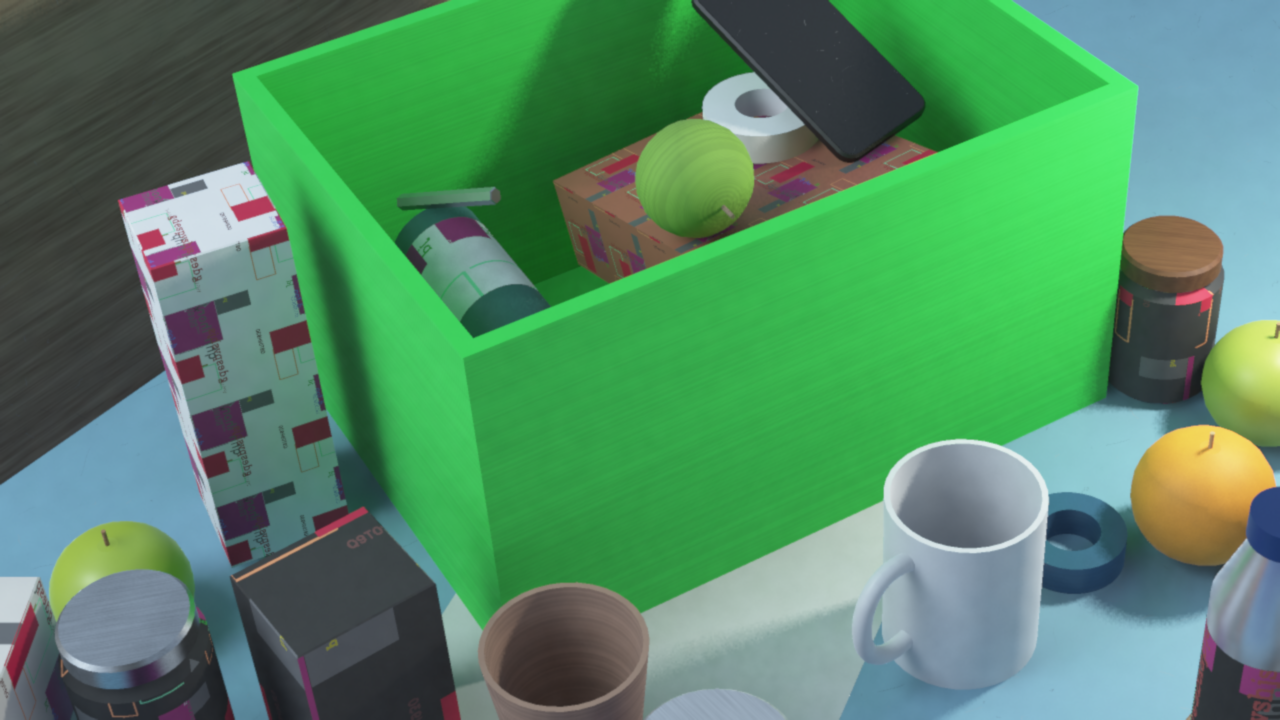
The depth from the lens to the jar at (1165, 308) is 1191 millimetres.
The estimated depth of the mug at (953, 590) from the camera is 1041 millimetres.
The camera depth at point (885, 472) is 1184 millimetres.
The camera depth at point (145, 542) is 1115 millimetres.
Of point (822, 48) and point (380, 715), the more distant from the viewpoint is point (822, 48).
